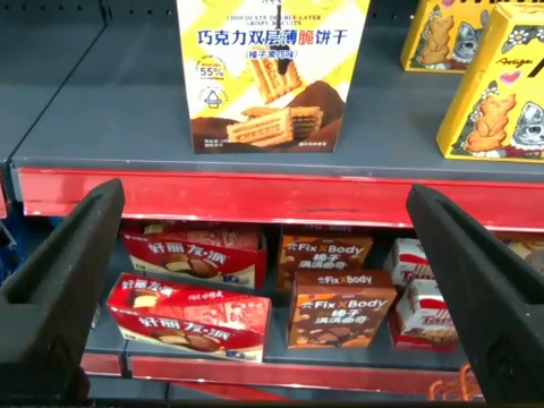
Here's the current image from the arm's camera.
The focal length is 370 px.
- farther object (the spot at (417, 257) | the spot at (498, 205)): spot at (417, 257)
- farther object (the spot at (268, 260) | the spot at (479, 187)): spot at (268, 260)
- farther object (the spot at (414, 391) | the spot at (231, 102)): spot at (414, 391)
